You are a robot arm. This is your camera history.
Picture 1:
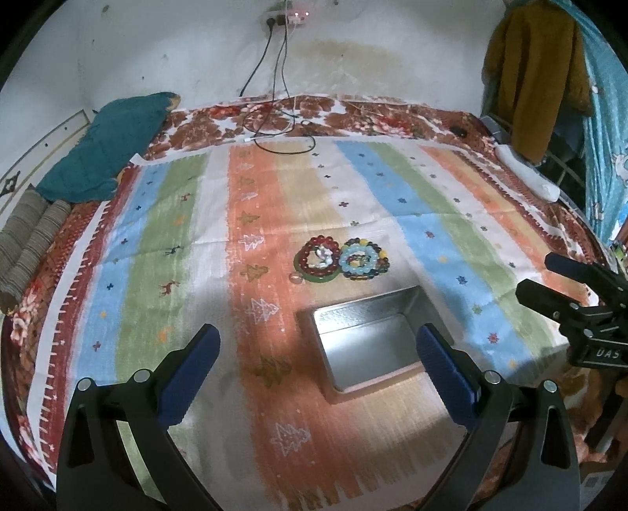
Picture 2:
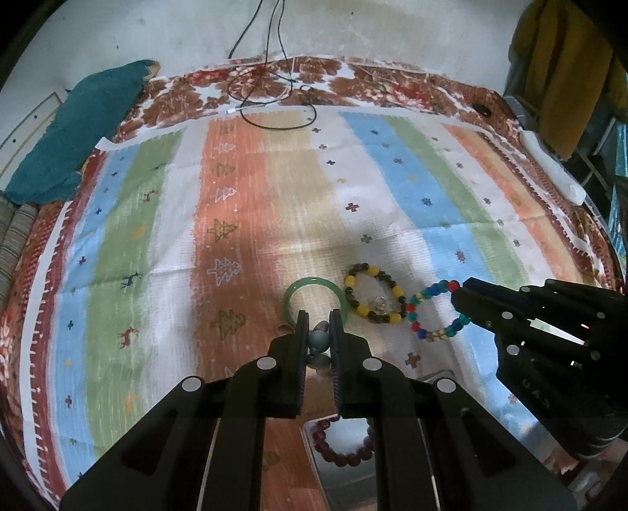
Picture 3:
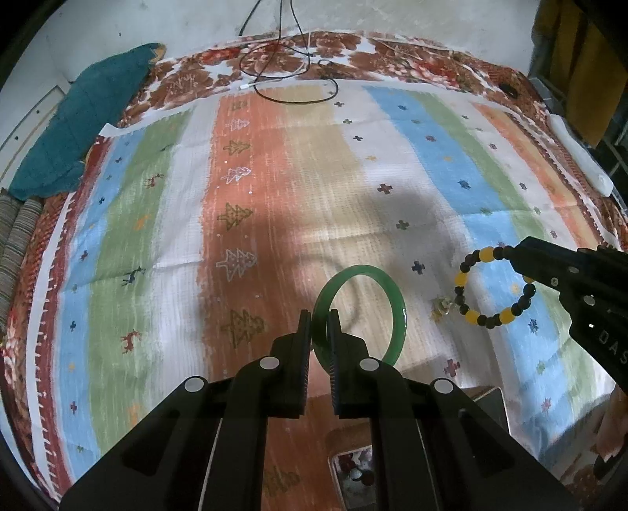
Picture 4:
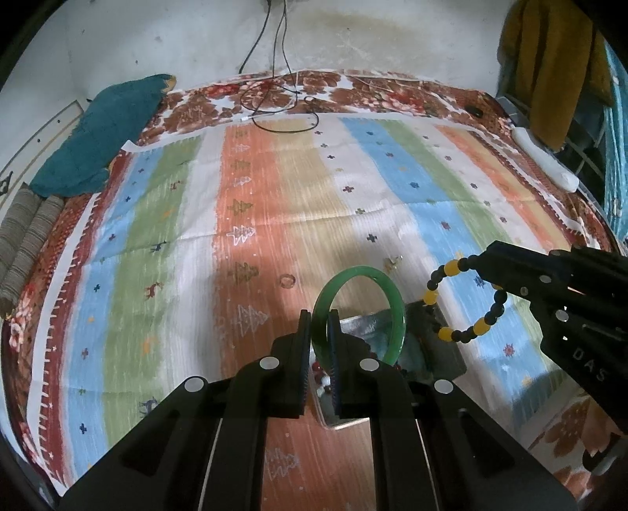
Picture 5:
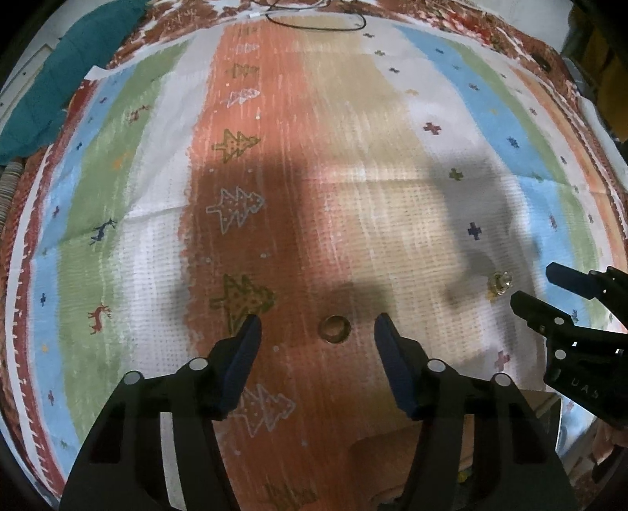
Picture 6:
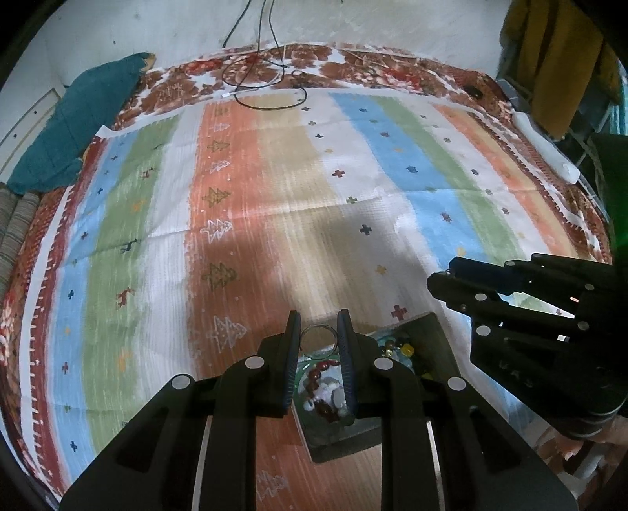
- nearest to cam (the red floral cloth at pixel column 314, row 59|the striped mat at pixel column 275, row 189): The striped mat
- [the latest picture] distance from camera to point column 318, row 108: 47.6 centimeters
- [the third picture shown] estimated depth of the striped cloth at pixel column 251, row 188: 29.0 centimeters
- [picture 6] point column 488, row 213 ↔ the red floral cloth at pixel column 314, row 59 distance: 72.8 centimeters
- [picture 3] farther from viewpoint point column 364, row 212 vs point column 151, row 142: Point column 151, row 142
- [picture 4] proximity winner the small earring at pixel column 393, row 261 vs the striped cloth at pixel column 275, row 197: The small earring
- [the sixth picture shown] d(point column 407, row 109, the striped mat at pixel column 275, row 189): 48.4 centimeters
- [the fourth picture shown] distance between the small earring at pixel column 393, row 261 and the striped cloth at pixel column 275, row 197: 22.0 centimeters
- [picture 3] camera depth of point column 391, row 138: 35.2 centimeters
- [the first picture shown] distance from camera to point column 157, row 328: 27.0 centimeters
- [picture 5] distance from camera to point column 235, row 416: 12.2 centimeters
